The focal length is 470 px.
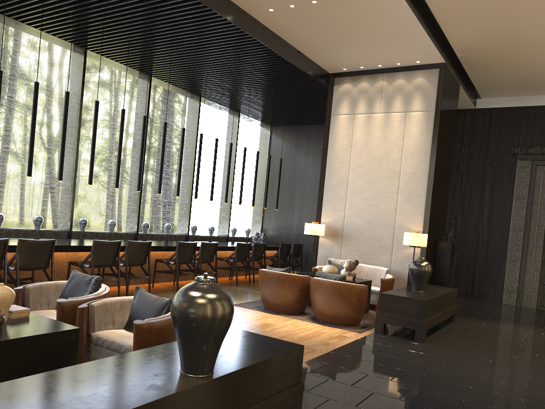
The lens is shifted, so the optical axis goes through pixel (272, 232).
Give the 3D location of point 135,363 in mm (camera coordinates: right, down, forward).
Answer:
(-689, 661, 2378)

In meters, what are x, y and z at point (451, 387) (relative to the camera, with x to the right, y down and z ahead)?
(1.56, 1.35, 4.09)

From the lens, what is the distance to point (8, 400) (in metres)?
1.81

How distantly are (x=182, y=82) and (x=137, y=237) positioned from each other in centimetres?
327

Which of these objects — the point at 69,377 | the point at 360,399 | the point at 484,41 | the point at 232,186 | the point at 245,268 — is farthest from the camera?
the point at 232,186

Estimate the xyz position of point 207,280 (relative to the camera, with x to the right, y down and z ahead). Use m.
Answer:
(-0.32, 0.23, 2.28)

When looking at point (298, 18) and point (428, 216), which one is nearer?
point (298, 18)

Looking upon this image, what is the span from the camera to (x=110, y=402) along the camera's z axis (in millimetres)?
1880

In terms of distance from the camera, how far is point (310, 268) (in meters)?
8.71

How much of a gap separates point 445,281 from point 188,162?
19.6ft

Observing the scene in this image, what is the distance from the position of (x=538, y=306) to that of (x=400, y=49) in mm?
6094

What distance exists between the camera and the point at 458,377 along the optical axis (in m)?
4.41

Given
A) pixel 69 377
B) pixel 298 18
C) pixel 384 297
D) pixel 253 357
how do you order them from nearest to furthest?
1. pixel 69 377
2. pixel 253 357
3. pixel 384 297
4. pixel 298 18

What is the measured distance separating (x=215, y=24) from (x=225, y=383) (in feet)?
18.6

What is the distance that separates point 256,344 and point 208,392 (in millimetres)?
735

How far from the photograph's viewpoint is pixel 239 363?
2.54m

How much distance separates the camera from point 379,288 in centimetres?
779

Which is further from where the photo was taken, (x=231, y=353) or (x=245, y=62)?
(x=245, y=62)

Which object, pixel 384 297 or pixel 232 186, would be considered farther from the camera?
pixel 232 186

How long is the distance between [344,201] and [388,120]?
5.33 ft

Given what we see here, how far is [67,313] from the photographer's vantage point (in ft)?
11.8

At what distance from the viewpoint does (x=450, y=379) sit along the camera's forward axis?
430 cm

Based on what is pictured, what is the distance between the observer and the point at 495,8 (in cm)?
628
